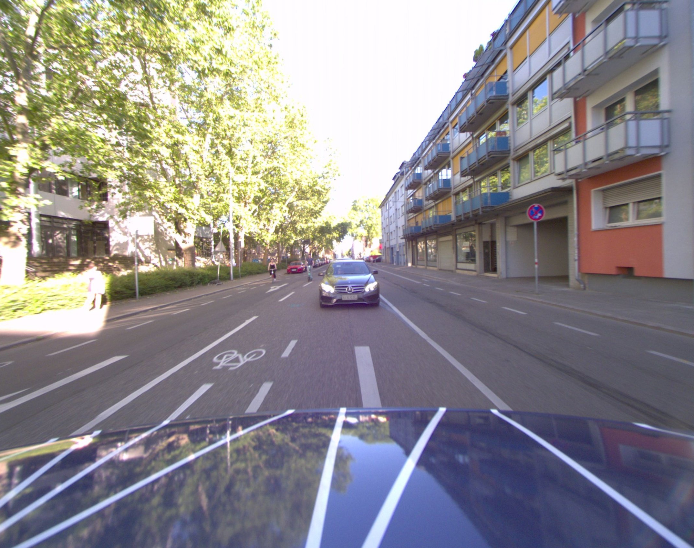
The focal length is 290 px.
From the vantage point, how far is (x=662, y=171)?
7571 millimetres

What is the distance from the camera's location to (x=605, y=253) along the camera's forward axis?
9422 millimetres

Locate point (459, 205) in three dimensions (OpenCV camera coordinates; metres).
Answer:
(6.84, -4.18, 17.84)

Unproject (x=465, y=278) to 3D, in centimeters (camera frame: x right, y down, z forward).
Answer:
(751, 23, 1879)

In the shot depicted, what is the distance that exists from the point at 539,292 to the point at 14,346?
1496 cm

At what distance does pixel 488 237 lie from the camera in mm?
18456

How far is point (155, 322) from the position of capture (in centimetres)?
877

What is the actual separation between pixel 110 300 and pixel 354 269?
9523 mm

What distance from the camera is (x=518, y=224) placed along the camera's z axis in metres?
15.2

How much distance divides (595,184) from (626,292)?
3554 mm

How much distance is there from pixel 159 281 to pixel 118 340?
9129 millimetres

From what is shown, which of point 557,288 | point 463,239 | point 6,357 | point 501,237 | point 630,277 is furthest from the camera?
point 463,239

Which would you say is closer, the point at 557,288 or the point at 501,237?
the point at 557,288

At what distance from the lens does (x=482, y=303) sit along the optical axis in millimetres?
10129

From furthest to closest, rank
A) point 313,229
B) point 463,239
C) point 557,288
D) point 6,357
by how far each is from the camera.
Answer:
point 313,229 > point 463,239 > point 557,288 > point 6,357

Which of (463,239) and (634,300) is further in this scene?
(463,239)

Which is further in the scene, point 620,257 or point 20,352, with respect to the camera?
point 620,257

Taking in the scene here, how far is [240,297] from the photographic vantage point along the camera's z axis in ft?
45.7

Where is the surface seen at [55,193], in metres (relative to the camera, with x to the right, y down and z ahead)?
(-22.36, -6.21, 22.06)

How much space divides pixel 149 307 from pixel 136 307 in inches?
18.8

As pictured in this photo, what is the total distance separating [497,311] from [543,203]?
6332 millimetres

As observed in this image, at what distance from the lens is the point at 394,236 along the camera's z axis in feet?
163

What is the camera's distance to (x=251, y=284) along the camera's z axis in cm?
2154
